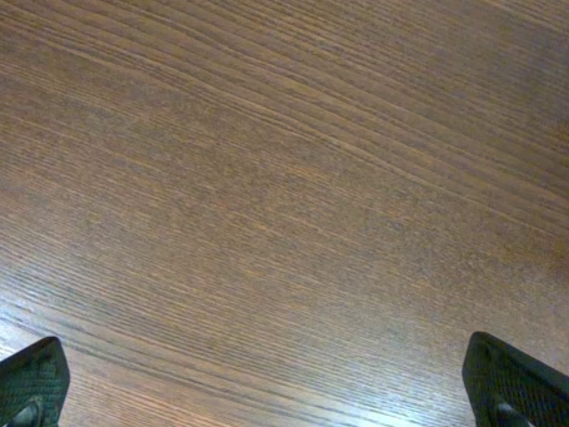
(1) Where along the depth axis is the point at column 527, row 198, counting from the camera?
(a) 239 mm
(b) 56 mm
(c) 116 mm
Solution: a
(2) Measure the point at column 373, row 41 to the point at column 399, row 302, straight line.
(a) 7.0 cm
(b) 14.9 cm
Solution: b
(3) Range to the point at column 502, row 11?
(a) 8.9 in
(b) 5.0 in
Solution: a
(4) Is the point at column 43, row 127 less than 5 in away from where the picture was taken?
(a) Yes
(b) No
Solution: b
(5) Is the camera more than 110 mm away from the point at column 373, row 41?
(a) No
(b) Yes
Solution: b
